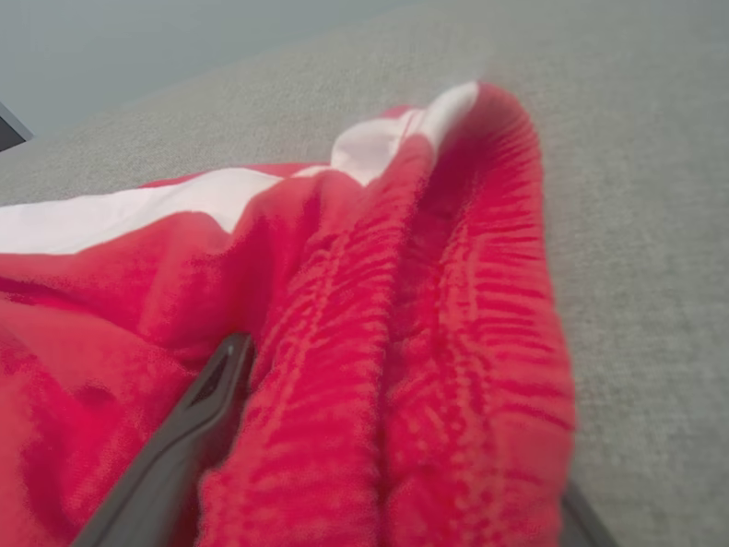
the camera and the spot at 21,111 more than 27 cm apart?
yes
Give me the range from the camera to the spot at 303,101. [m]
0.196 m
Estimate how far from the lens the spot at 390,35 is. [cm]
21.4 cm
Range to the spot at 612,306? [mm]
91 mm
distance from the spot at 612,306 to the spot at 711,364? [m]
0.018 m
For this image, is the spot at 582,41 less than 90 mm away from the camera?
no
